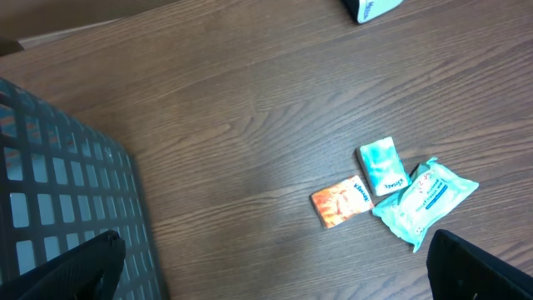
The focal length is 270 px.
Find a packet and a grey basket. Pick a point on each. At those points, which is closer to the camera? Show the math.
Packet: pixel (413, 208), depth ≈ 36.8 cm
Grey basket: pixel (72, 197), depth ≈ 25.5 cm
Compare the depths: 25.5 < 36.8
Closer: grey basket
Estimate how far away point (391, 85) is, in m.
0.427
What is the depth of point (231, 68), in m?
0.459
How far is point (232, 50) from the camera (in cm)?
46.5
